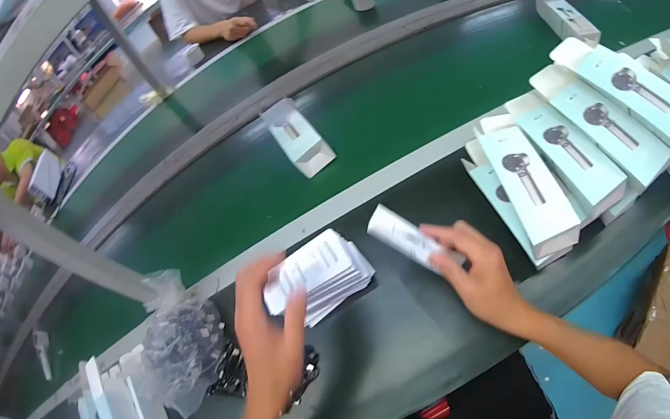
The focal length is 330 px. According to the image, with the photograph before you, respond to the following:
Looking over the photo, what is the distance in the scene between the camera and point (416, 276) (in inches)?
17.37

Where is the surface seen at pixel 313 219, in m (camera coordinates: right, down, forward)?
(-0.034, 0.015, 0.531)

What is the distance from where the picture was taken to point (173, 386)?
410 millimetres

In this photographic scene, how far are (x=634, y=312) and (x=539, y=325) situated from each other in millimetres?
877

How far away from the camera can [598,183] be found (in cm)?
28.5

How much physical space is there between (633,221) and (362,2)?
82.9 centimetres

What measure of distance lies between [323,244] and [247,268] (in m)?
0.146

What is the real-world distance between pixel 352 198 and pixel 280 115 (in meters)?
0.218

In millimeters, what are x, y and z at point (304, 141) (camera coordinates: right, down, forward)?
(-52, -110, 539)

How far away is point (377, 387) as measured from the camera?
428 millimetres

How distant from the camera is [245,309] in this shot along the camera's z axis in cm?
27.8

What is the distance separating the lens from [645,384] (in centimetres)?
20.4

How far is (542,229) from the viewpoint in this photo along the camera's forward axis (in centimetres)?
29.2

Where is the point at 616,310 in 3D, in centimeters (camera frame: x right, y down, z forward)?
(96.6, 36.9, 81.4)

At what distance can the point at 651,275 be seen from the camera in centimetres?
71.6

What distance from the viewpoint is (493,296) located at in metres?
0.296
